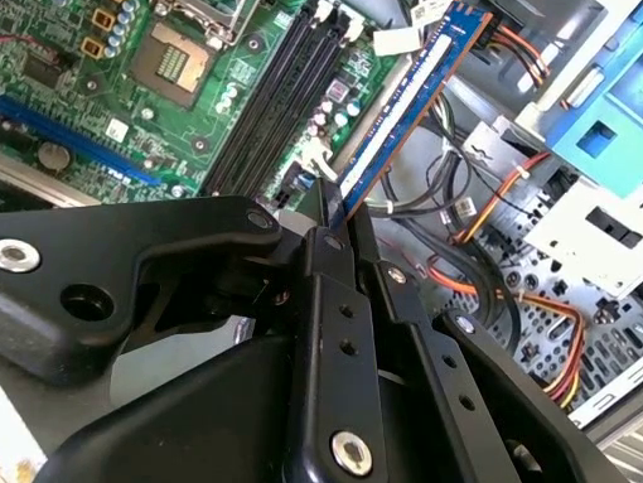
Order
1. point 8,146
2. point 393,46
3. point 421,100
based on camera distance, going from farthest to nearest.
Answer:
point 8,146
point 393,46
point 421,100

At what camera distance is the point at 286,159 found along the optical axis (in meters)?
0.332

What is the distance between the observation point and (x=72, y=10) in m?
0.287

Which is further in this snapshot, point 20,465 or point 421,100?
point 421,100

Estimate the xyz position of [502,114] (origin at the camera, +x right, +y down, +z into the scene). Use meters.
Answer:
(0.104, -0.073, 0.285)

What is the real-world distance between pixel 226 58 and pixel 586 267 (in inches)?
9.08

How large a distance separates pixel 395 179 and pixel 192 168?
14.4 centimetres

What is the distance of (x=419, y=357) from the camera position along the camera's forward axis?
92 millimetres

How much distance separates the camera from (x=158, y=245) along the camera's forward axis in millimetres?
86

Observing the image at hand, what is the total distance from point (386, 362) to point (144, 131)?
27.6cm

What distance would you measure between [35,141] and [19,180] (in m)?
0.028

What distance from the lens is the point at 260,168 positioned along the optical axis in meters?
0.335

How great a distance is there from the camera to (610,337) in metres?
0.267

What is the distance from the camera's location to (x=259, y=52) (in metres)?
0.303

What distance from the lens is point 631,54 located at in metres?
0.165

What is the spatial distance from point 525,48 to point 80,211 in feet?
0.952

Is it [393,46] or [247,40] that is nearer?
[393,46]

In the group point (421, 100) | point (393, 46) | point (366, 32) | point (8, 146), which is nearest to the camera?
point (421, 100)

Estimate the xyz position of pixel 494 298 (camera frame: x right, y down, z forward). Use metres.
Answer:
(0.110, 0.036, 0.318)

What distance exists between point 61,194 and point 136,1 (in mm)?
138

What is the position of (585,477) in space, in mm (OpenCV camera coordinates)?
(43, 39, 82)

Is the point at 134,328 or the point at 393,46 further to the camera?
the point at 393,46

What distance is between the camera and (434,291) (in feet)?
1.291
